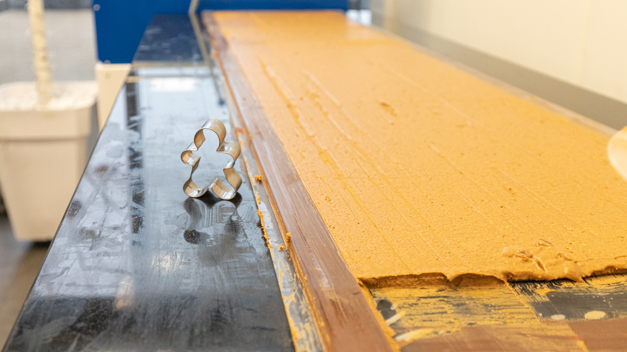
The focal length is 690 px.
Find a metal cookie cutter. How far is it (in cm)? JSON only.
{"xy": [228, 169], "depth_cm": 71.8}
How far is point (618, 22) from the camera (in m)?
1.072
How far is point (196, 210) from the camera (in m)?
0.704
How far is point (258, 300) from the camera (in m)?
0.583
